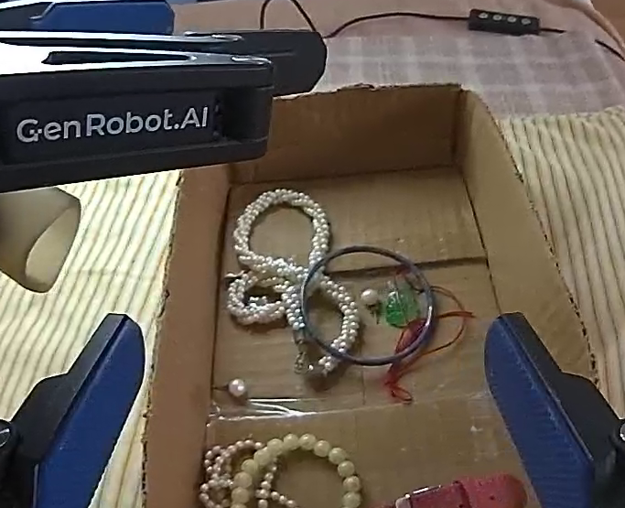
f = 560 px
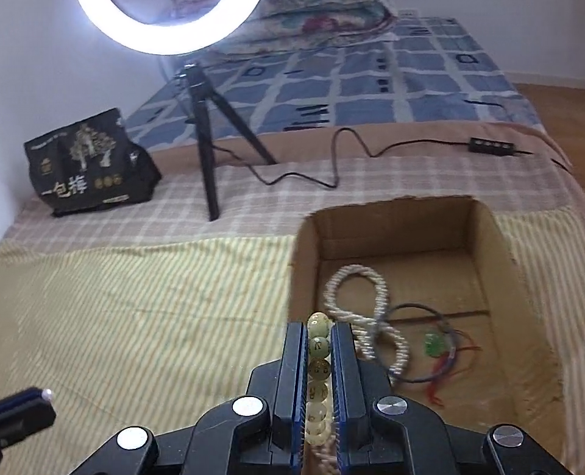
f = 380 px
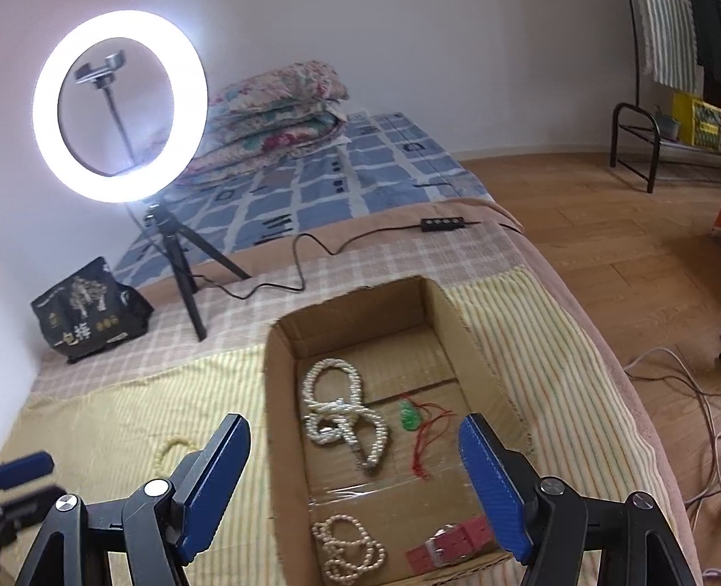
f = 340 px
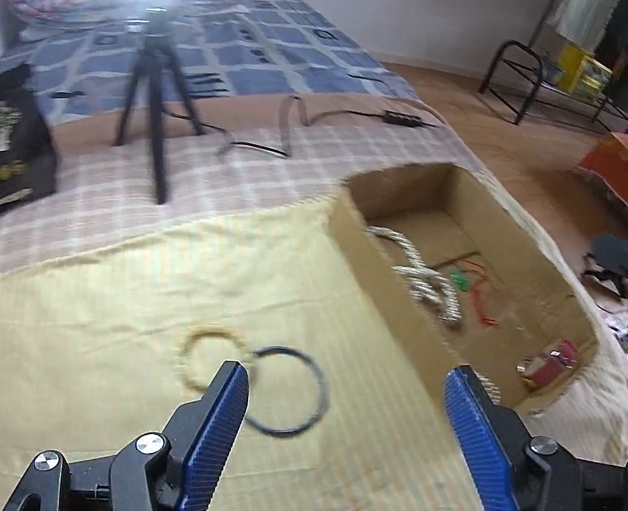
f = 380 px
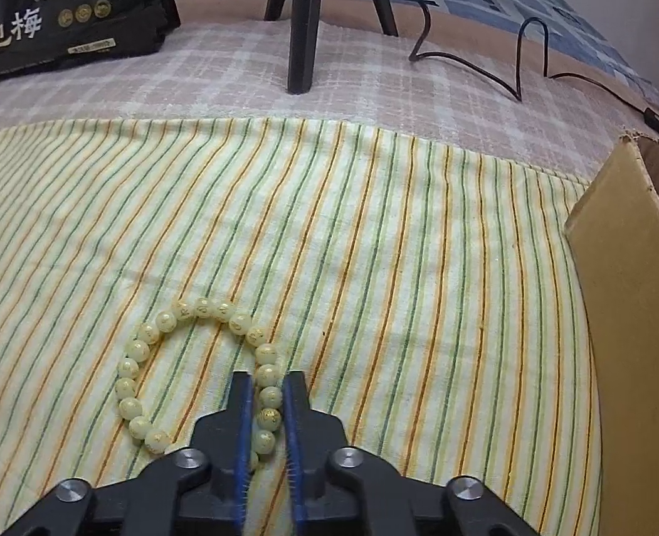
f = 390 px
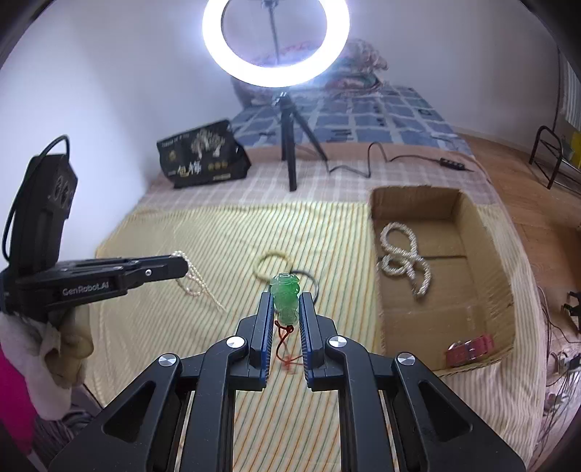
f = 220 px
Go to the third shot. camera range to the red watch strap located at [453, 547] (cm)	15
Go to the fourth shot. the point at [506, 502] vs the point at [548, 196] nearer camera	point at [506, 502]
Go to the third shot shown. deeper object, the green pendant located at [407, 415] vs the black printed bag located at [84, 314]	black printed bag
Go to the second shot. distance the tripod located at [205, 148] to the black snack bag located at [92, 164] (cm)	22
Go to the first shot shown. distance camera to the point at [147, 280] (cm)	34
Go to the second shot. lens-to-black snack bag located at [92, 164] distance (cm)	53
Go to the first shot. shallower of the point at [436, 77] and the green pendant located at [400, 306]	green pendant located at [400, 306]
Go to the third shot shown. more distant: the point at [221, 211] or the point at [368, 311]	point at [221, 211]
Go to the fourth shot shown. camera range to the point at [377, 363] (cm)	30
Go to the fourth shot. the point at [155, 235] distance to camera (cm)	34
